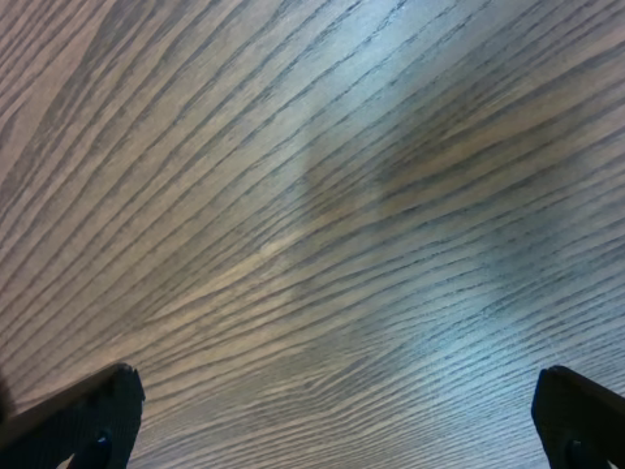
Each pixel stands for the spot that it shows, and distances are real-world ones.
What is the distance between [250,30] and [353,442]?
208 mm

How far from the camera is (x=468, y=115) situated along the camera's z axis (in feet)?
0.512

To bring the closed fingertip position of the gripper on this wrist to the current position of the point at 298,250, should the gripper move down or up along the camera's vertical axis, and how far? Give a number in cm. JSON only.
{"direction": "up", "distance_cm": 2.7}

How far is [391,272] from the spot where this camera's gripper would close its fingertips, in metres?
0.099

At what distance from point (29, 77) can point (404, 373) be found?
22.5cm

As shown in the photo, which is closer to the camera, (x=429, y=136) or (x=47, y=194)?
(x=429, y=136)

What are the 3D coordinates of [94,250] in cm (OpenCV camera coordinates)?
(-11.4, 0.9, 22.8)

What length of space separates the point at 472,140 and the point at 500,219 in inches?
1.36

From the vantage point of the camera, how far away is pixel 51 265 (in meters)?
0.240

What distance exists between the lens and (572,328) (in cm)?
17.4

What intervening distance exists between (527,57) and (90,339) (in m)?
0.263

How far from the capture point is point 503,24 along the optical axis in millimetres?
143

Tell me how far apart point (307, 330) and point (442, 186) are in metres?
0.096

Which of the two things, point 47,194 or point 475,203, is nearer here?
point 475,203

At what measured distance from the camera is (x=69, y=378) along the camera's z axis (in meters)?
0.270

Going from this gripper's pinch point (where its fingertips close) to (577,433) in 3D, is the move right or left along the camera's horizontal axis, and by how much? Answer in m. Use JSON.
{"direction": "right", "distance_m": 0.045}

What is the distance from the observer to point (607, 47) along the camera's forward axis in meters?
0.136

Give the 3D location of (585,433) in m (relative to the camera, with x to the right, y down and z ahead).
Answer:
(0.051, 0.037, 0.075)

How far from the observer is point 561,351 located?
178 millimetres

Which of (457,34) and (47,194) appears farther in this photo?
(47,194)

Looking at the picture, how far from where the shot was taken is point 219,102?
181 mm

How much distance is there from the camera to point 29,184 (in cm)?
22.4

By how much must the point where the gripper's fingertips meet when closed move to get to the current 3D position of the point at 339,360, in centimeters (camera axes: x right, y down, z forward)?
(0.8, 2.9, 11.7)

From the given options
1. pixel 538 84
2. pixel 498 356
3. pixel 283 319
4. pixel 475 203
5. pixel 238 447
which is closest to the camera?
pixel 538 84

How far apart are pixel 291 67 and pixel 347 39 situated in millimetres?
24

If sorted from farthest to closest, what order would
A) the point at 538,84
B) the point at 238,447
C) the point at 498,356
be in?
the point at 238,447, the point at 498,356, the point at 538,84

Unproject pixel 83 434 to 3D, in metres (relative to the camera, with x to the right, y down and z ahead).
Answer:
(-0.041, 0.036, 0.078)
